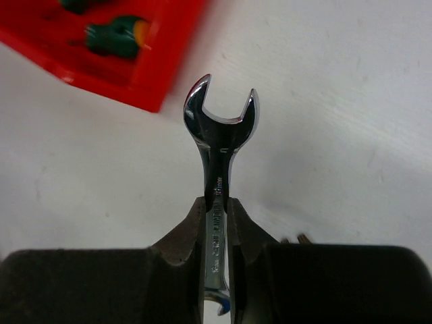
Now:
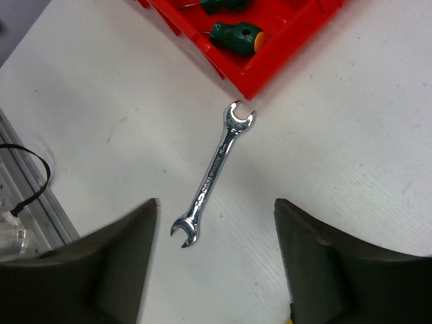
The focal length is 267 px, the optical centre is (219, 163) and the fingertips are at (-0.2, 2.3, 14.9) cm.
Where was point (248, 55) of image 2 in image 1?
[137, 55]
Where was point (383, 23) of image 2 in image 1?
out of view
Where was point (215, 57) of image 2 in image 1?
[85, 83]
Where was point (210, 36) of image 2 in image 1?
[86, 45]
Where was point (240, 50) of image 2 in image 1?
[125, 52]
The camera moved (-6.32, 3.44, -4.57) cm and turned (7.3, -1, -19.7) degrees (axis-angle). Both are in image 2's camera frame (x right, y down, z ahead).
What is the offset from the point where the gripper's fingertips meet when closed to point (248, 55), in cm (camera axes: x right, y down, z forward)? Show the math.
Same point in image 1: (137, 55)
Lens distortion: small
With the camera's turn undone = (137, 55) rotated by (-7.3, 1, 19.7) degrees = (179, 73)
Shift in x = 179 - 248 = -69 px
Pixels from centre = 179 - 219 = -40 px
Depth = (focal length * move right - pixels from centre * move ahead) / shift = (267 * (-6.32) - (-40) * (-4.57)) / (-69) = (-1687.44 - 182.8) / (-69) = -1870.24 / (-69) = 27.1 cm
Right of the camera = (x - centre x) * depth / focal length = (248 - 219) * 27.1 / 267 = 2.9 cm
Down from the camera = (y - centre y) * depth / focal length = (55 - 163) * 27.1 / 267 = -11.0 cm
From the fingertips = (right, down, depth) - fingertips = (2.9, -11.0, 27.1) - (-0.2, 2.3, 14.9) = (3.1, -13.3, 12.2) cm
Would closing now pinch that exact spot? no
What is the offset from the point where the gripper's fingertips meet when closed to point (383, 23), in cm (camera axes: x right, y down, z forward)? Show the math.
Same point in image 1: out of view, so can't triangulate
Depth ~ 25.5 cm
Right of the camera ~ 15.9 cm
Down from the camera ~ -13.6 cm
From the fingertips = (right, down, depth) - fingertips = (15.9, -13.6, 25.5) - (-0.2, 2.3, 14.9) = (16.1, -15.9, 10.6) cm
Would closing now pinch that exact spot? no
